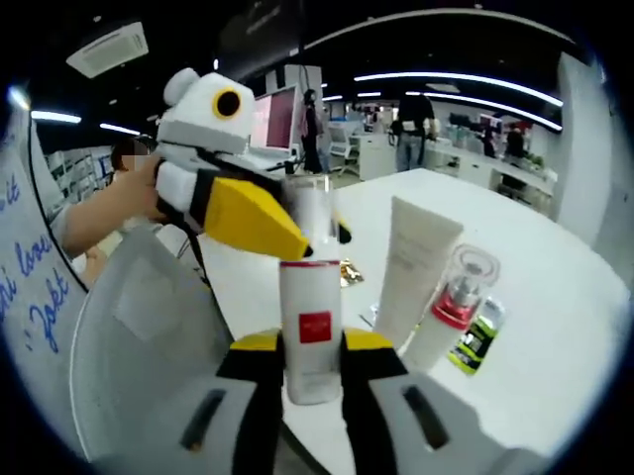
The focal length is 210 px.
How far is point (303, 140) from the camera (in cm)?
330.7
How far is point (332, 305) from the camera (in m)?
0.09
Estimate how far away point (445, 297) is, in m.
0.13
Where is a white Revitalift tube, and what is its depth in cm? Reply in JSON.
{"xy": [309, 281], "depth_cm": 8.4}
